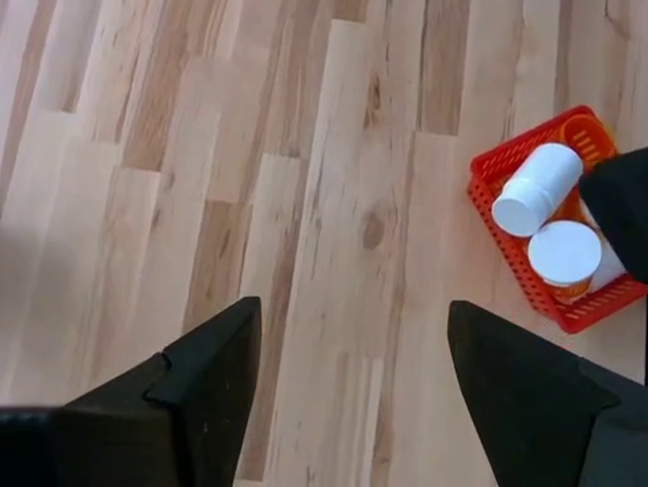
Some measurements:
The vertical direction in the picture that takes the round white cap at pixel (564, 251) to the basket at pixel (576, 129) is up.
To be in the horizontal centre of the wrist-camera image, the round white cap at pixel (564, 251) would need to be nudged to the left.
